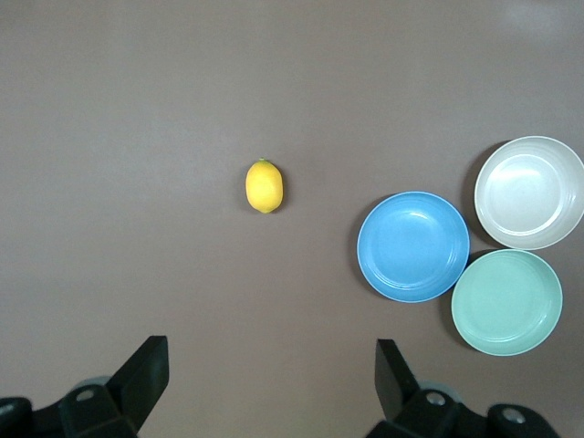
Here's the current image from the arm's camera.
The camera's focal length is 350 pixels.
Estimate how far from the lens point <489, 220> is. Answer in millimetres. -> Around 625 mm
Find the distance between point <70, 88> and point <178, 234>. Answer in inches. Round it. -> Around 13 in
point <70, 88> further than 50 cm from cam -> Yes
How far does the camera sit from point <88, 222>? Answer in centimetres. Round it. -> Around 65 cm
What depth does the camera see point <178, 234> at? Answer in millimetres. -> Around 648 mm
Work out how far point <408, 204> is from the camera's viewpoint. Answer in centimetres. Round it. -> Around 63 cm
